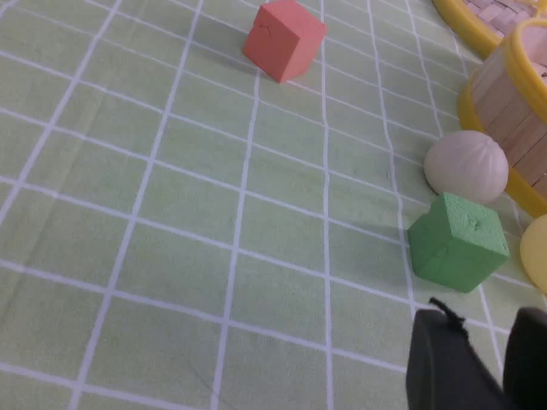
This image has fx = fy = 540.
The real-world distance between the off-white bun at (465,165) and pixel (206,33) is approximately 18.5 centimetres.
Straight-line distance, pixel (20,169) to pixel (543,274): 28.0 centimetres.
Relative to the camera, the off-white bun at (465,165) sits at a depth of 33.1 centimetres.
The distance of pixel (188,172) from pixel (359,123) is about 14.3 centimetres.
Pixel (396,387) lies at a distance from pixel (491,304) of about 9.2 centimetres.
